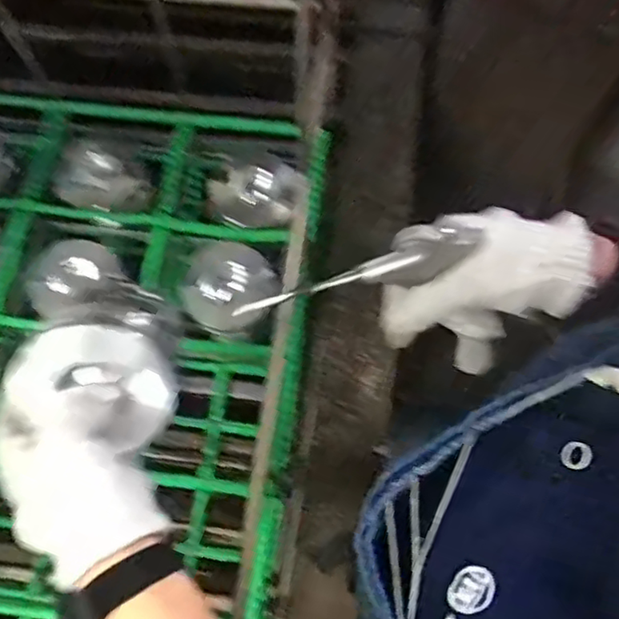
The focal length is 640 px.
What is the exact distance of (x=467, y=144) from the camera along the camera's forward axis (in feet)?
2.37

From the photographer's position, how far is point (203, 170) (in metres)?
0.79

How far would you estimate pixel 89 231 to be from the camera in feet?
2.38

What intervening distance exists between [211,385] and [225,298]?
0.11m

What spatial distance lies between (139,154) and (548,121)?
0.48 metres

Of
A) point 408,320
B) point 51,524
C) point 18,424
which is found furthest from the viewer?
point 408,320

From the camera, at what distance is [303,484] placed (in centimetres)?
66.5

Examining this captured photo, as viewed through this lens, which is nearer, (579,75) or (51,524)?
(51,524)

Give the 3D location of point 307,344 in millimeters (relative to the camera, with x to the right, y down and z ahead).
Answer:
(-2, 38, 683)

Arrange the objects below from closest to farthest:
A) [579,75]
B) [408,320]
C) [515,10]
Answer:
1. [408,320]
2. [515,10]
3. [579,75]

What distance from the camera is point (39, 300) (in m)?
0.66

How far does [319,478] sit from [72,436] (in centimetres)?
34.2

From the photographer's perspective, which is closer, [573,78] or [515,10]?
[515,10]

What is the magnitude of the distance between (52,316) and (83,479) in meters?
0.33

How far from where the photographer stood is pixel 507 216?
0.43m

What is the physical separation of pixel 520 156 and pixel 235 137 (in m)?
0.33

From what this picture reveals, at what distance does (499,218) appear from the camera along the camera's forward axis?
43.3 cm

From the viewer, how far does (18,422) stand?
1.312 ft

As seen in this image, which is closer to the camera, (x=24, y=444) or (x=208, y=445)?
(x=24, y=444)

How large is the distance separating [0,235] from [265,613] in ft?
1.61

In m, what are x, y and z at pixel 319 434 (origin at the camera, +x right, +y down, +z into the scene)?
(0.010, 0.132, 0.672)

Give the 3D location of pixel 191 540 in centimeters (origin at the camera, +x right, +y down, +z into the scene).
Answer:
(-12.4, 24.3, 66.6)

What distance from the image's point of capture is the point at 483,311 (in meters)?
0.44
